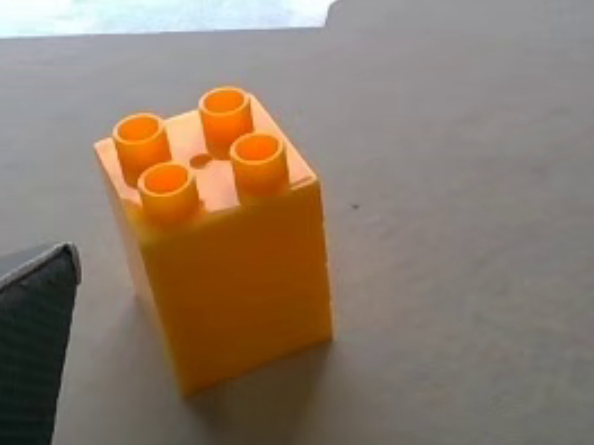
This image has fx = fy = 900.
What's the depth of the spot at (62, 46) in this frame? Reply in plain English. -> About 11 in.
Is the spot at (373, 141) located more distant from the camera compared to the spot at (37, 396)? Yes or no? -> Yes.
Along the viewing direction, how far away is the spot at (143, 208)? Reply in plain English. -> I'd estimate 6 in.
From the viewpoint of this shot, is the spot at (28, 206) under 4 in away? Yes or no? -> No.
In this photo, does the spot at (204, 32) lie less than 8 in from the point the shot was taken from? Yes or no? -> No.
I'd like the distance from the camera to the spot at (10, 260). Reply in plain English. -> Close to 4 in.
